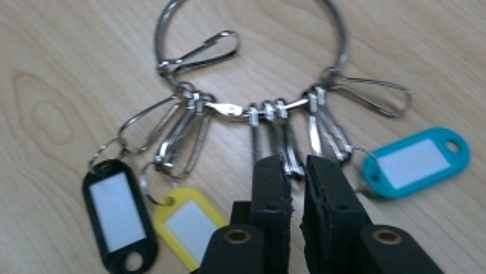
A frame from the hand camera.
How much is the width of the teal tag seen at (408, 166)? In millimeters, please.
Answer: 22 mm.
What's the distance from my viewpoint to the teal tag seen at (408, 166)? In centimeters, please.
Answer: 13.1 cm.
